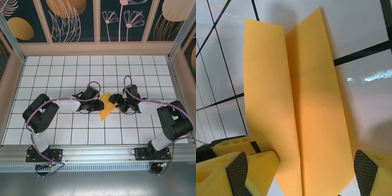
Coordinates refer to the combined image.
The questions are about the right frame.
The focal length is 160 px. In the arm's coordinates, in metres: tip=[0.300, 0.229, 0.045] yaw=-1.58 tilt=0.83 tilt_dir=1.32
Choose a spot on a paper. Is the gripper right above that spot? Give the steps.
Paper: pixel (297, 102)
Spot straight below the gripper: (332, 139)
Offset right in the picture ≈ -0.035 m
Offset up in the picture ≈ 0.021 m
Picture right, in the arm's axes = (cos(yaw), sin(yaw)) = (cos(-1.58), sin(-1.58)) = (-0.009, -1.000)
Picture up, in the arm's axes = (-sin(yaw), cos(yaw)) = (1.000, -0.009)
Move = offset right × picture right + offset up × picture up = -0.035 × (-0.009, -1.000) + 0.021 × (1.000, -0.009) = (0.021, 0.035) m
New position = tip + move = (0.300, 0.229) + (0.021, 0.035) = (0.321, 0.264) m
Length of the move = √(0.021² + 0.035²) = 0.041 m
Lined up (within 0.02 m)? 0.041 ≥ 0.02, so no
